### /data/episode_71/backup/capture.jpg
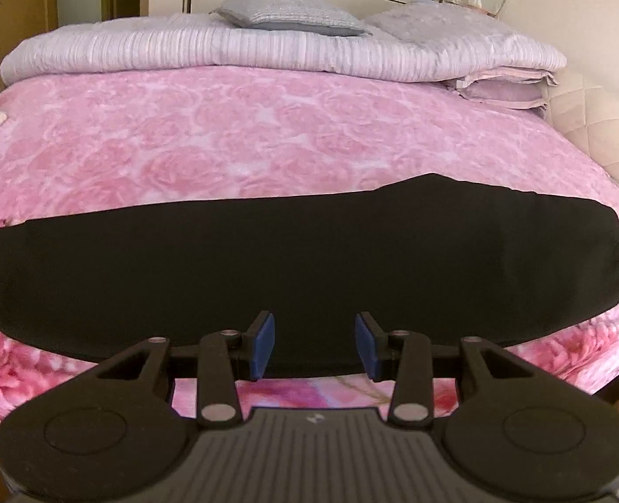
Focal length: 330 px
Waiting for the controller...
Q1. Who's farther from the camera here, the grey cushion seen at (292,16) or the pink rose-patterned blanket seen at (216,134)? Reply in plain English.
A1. Of the grey cushion seen at (292,16) and the pink rose-patterned blanket seen at (216,134), the more distant from the viewpoint is the grey cushion.

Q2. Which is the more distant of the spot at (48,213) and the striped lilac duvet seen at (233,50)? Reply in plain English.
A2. Of the spot at (48,213) and the striped lilac duvet seen at (233,50), the more remote from the camera is the striped lilac duvet seen at (233,50).

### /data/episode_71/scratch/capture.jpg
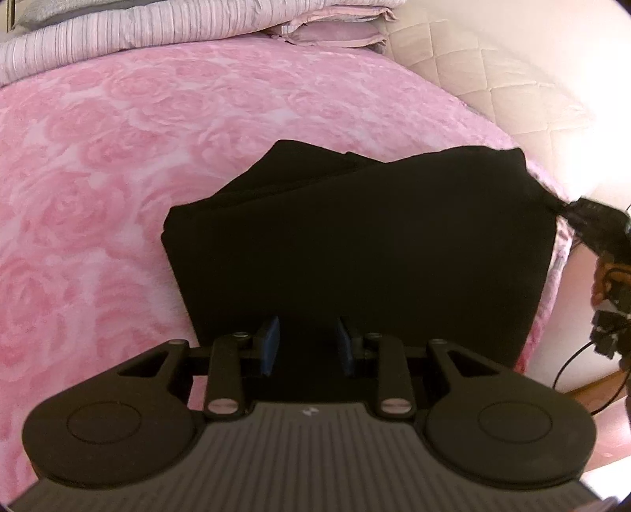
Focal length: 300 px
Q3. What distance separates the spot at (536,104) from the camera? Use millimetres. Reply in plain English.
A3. Looking through the camera, the spot at (536,104) is about 593 mm away.

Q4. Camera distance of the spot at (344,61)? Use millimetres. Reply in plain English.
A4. From where the picture was taken, the spot at (344,61) is about 669 mm away.

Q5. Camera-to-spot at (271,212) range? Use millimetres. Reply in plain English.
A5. The distance from the camera to the spot at (271,212) is 181 mm.

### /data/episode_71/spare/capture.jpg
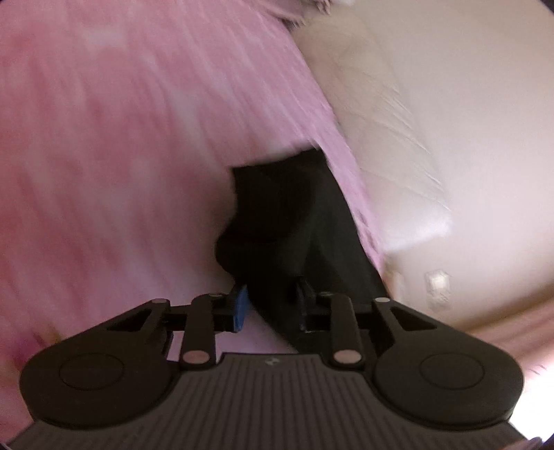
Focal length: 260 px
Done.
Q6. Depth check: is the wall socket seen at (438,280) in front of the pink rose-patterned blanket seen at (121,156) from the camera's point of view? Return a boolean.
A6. False

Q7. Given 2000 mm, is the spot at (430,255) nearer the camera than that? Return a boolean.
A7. True

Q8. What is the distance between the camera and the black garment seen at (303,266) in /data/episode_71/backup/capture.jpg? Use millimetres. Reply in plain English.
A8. The black garment seen at (303,266) in /data/episode_71/backup/capture.jpg sits 303 mm from the camera.

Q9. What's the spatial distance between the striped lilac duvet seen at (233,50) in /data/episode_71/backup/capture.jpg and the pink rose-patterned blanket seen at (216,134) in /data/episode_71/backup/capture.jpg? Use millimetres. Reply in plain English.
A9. distance from the striped lilac duvet seen at (233,50) in /data/episode_71/backup/capture.jpg to the pink rose-patterned blanket seen at (216,134) in /data/episode_71/backup/capture.jpg is roughly 392 mm

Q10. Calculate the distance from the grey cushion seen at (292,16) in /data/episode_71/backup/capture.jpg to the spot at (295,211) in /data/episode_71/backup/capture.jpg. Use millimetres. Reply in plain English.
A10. distance from the grey cushion seen at (292,16) in /data/episode_71/backup/capture.jpg to the spot at (295,211) in /data/episode_71/backup/capture.jpg is roughly 711 mm

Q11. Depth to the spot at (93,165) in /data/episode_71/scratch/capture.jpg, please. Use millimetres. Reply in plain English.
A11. The distance from the camera to the spot at (93,165) in /data/episode_71/scratch/capture.jpg comes out to 229 mm.

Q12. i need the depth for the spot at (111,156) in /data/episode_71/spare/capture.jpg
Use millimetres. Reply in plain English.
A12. The spot at (111,156) in /data/episode_71/spare/capture.jpg has a depth from the camera of 149 mm.

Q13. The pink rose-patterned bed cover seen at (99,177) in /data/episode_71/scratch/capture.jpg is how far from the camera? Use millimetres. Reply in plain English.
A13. Looking through the camera, the pink rose-patterned bed cover seen at (99,177) in /data/episode_71/scratch/capture.jpg is about 221 mm away.

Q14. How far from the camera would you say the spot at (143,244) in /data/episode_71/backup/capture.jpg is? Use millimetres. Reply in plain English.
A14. The camera is separated from the spot at (143,244) in /data/episode_71/backup/capture.jpg by 292 mm.

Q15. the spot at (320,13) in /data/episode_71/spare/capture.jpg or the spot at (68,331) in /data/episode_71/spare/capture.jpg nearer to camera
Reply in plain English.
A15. Of the spot at (320,13) in /data/episode_71/spare/capture.jpg and the spot at (68,331) in /data/episode_71/spare/capture.jpg, the one in front from the camera's view is the spot at (68,331) in /data/episode_71/spare/capture.jpg.

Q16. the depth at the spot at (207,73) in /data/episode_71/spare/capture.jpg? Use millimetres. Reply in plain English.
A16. The camera sees the spot at (207,73) in /data/episode_71/spare/capture.jpg at a depth of 274 mm.

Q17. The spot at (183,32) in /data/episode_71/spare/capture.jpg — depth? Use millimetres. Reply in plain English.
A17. The z-distance from the camera to the spot at (183,32) in /data/episode_71/spare/capture.jpg is 254 mm.

